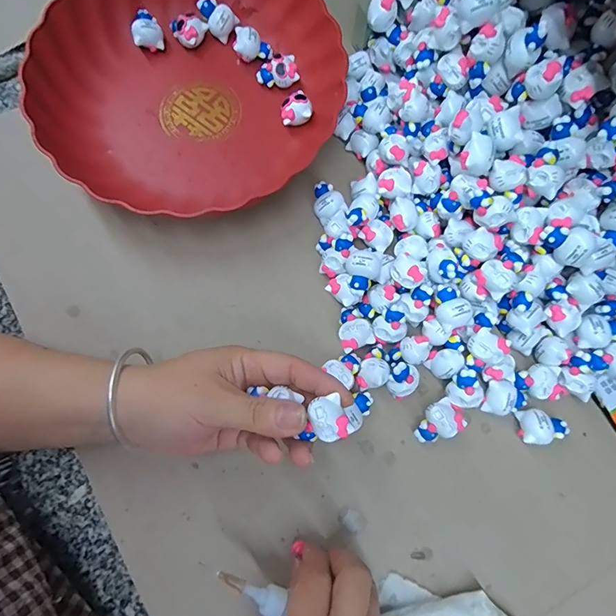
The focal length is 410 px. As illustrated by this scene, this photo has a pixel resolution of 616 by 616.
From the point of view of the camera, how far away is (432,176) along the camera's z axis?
0.319 meters

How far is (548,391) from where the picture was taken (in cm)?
29.9

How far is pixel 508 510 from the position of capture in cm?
29.7

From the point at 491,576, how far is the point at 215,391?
0.773 feet

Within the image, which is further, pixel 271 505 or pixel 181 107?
pixel 181 107

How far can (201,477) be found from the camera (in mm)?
292

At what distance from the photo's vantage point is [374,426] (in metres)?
0.306

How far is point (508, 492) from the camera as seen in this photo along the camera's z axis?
299mm

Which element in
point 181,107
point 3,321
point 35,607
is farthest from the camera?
point 181,107

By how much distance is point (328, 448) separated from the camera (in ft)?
0.981

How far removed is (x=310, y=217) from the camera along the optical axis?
34.2 centimetres

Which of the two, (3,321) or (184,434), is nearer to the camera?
(184,434)

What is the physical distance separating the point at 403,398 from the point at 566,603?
0.577 ft

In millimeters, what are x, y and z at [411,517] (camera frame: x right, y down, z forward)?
(74, 151, 293)

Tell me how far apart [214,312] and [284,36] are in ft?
0.855

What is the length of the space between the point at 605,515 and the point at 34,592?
37.0cm

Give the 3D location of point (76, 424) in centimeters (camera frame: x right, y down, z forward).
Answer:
(-13.8, 7.0, 24.3)

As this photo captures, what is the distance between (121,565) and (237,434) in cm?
13.0

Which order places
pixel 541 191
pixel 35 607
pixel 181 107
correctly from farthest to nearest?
1. pixel 181 107
2. pixel 541 191
3. pixel 35 607

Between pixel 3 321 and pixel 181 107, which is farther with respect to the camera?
pixel 181 107

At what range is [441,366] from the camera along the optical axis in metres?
0.300

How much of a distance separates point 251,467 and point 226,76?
13.56 inches

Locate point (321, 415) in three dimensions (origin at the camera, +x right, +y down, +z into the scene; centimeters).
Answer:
(0.7, 6.1, 23.1)
